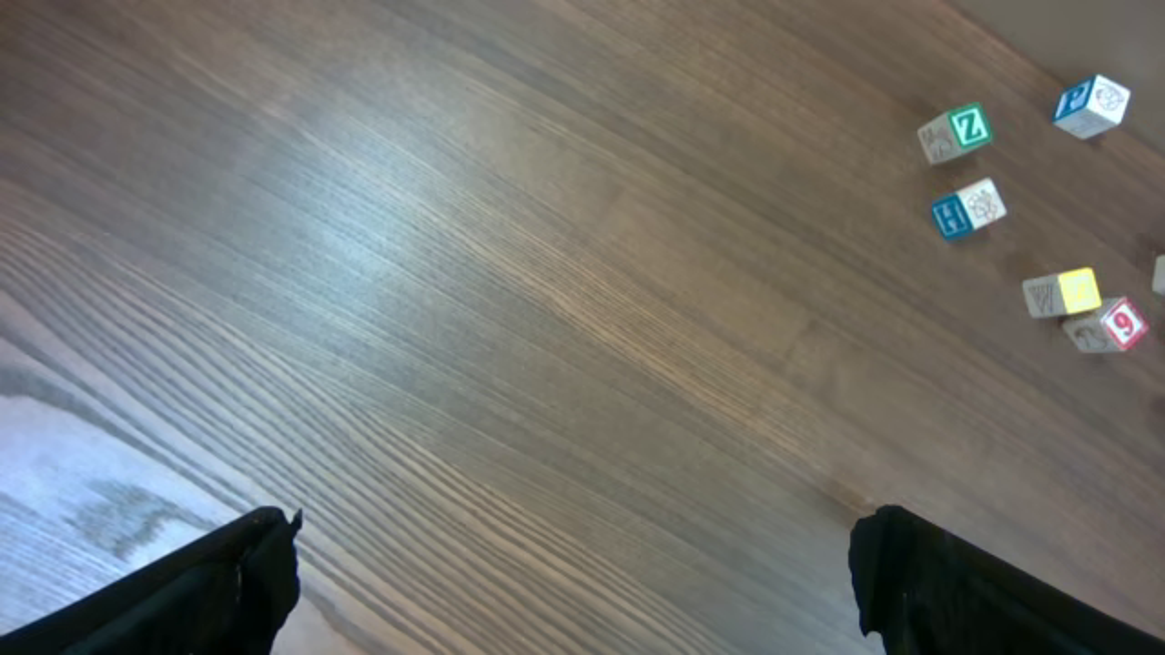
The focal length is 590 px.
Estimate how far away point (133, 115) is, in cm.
37.9
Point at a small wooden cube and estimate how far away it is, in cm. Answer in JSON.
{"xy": [1105, 330], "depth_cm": 42.6}
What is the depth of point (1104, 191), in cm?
47.6
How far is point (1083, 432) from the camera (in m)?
0.449
